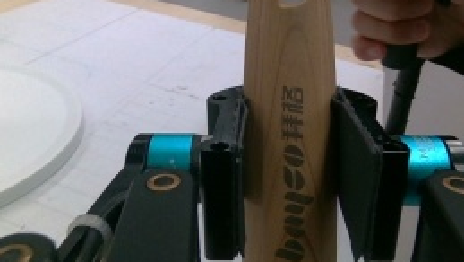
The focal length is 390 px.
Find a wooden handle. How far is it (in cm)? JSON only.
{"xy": [289, 110], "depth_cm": 8.0}
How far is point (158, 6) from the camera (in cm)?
62.4
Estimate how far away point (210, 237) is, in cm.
7.7
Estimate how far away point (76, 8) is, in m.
0.569
